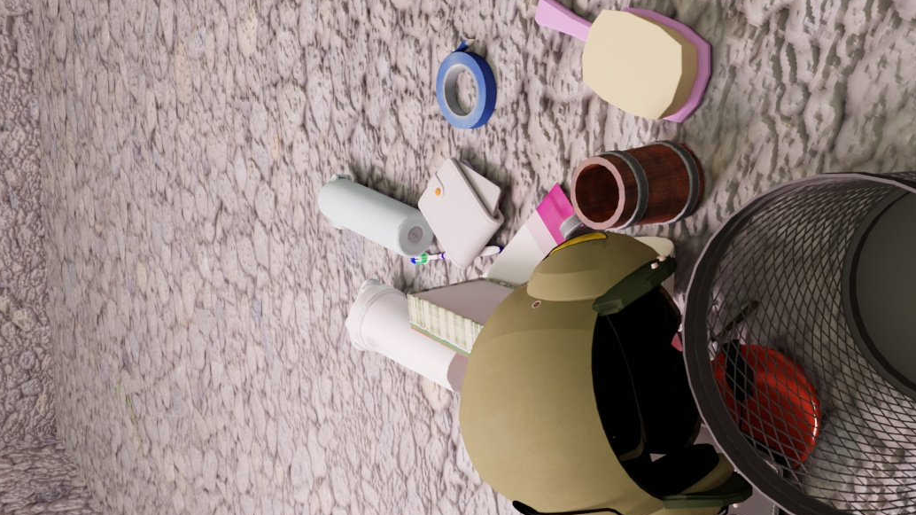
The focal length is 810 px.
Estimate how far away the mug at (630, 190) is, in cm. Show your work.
Edge pixels: (571, 199), (704, 175)
Physical size across the line of sight ≈ 12.9 cm
Apparent size = sqrt((704 - 571)^2 + (199 - 175)^2) = 135 px
Distance from the camera = focal length * physical size / apparent size = 810 * 12.9 / 135 = 77.4 cm
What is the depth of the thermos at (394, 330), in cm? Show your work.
Edge pixels: (349, 309), (466, 361)
Physical size across the line of sight ≈ 17.4 cm
Apparent size = sqrt((466 - 349)^2 + (361 - 309)^2) = 128 px
Distance from the camera = focal length * physical size / apparent size = 810 * 17.4 / 128 = 110.1 cm
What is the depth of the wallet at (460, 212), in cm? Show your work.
Edge pixels: (498, 186), (447, 259)
Physical size across the line of sight ≈ 11.0 cm
Apparent size = sqrt((498 - 447)^2 + (259 - 186)^2) = 89 px
Distance from the camera = focal length * physical size / apparent size = 810 * 11.0 / 89 = 100.1 cm
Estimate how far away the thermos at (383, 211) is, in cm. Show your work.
Edge pixels: (319, 191), (431, 244)
Physical size across the line of sight ≈ 17.4 cm
Apparent size = sqrt((431 - 319)^2 + (244 - 191)^2) = 124 px
Distance from the camera = focal length * physical size / apparent size = 810 * 17.4 / 124 = 113.7 cm
